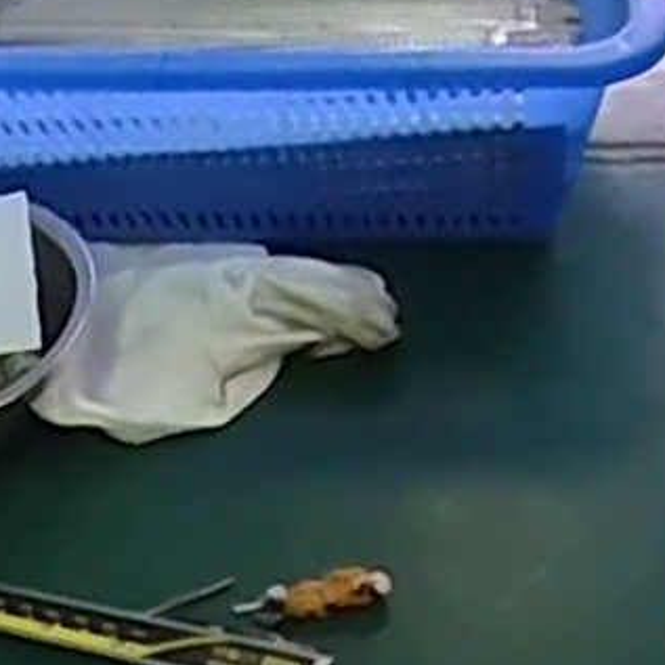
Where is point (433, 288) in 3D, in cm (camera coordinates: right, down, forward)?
(3.9, -1.7, 54.2)

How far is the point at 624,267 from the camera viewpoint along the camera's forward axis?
1.773 feet

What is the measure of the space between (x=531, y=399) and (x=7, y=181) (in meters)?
0.222

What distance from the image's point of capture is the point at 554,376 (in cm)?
51.1

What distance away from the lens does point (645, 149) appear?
587 millimetres

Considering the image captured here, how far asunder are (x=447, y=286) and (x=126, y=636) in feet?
0.636

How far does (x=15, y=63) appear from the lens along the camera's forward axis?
50.5cm

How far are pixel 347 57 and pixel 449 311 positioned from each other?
109mm

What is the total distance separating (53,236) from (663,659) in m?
0.273

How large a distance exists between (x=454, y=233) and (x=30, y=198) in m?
0.165

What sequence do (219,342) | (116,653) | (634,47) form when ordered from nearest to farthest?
(116,653) → (634,47) → (219,342)

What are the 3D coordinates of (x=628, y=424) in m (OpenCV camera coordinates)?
(0.103, 0.032, 0.485)

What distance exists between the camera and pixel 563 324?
52.6 centimetres

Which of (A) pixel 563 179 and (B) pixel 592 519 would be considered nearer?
(B) pixel 592 519

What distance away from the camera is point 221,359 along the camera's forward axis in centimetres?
51.3

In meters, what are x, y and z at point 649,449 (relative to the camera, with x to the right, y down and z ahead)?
(0.108, 0.040, 0.470)

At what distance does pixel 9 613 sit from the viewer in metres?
0.439

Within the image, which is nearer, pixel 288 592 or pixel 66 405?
pixel 288 592

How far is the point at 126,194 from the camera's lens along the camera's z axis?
21.98 inches

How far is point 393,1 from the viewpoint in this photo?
0.614m

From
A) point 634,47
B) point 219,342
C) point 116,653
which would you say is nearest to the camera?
point 116,653

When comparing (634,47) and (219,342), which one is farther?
(219,342)

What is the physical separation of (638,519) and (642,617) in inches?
1.48
